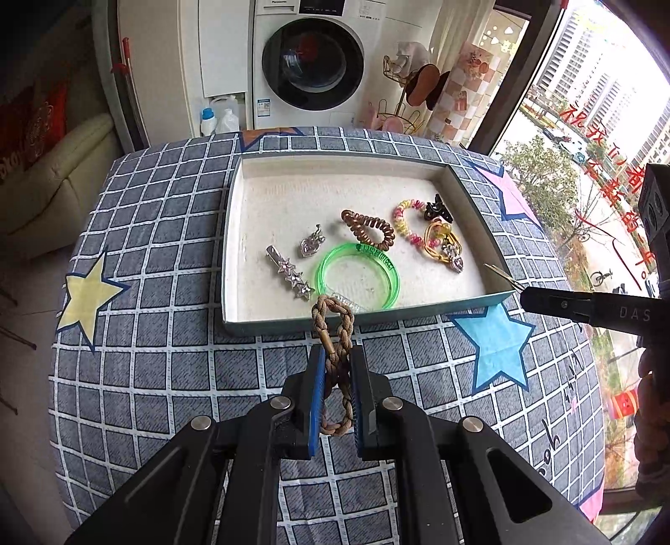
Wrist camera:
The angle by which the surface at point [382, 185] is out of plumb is 89°.
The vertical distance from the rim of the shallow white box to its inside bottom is 0.03m.
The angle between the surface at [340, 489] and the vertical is 90°.
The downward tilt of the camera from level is 59°.
